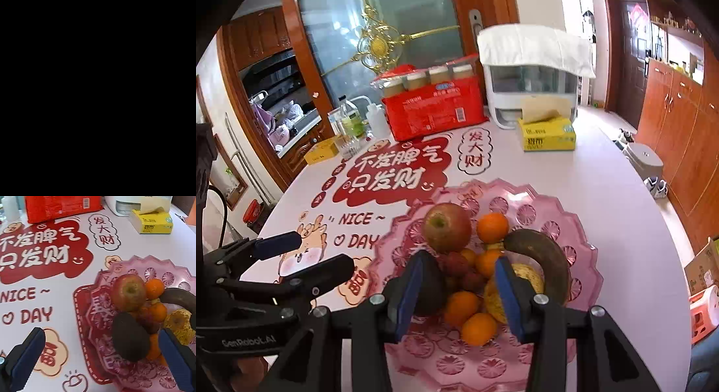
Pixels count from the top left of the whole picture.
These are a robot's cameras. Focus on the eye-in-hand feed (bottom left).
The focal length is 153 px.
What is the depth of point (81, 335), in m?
0.273
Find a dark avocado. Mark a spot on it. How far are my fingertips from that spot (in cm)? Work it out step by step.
Where the fingertips would meet: at (99, 328), depth ~ 13.1 cm
Dark avocado: at (130, 337), depth ~ 21.0 cm
Forward = object depth - fingertip depth = 21.0 - 13.1 = 7.9 cm
Right of the fingertips ~ 4.5 cm
Down from the fingertips ~ 3.6 cm
Distance = sqrt(forward**2 + right**2 + down**2) = sqrt(7.9**2 + 4.5**2 + 3.6**2) = 9.8 cm
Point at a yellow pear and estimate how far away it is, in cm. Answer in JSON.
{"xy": [180, 323], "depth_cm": 23.2}
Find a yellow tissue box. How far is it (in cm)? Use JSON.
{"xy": [152, 224], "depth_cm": 44.3}
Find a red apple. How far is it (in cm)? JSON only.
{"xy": [129, 292], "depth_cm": 24.3}
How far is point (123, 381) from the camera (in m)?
0.174
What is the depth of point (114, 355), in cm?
21.8
